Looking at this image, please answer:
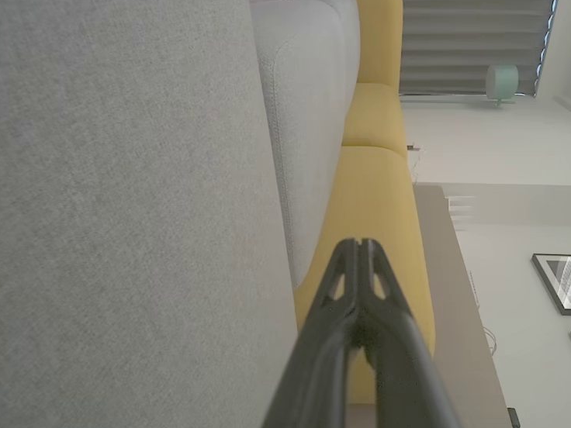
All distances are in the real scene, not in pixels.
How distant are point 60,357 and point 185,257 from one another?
0.288 feet

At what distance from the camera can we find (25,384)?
0.168 metres

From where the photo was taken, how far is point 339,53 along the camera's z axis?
3.129 ft

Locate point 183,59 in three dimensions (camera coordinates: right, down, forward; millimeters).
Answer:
(-61, -93, 236)

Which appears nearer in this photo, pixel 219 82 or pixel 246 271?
pixel 219 82

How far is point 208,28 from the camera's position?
26.1cm

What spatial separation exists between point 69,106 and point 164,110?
0.197 feet

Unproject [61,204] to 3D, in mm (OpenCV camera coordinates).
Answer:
(-90, -4, 170)

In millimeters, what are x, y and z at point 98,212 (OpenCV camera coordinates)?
(-83, -1, 188)

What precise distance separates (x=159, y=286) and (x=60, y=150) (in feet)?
0.317

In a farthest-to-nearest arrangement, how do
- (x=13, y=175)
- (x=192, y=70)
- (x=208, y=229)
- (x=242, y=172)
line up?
(x=242, y=172) > (x=208, y=229) > (x=192, y=70) > (x=13, y=175)

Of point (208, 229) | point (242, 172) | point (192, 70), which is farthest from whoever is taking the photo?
point (242, 172)

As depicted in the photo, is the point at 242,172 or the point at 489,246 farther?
the point at 489,246

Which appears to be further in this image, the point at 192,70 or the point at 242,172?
the point at 242,172

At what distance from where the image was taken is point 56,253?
171mm

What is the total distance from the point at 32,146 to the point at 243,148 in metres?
0.184

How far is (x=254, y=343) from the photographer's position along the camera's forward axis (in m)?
0.381

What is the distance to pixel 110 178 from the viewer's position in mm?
192

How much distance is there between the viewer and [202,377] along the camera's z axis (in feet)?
0.953

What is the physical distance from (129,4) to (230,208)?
158mm

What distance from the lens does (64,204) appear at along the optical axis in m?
0.171

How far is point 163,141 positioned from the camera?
0.223m

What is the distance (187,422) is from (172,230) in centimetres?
13.8
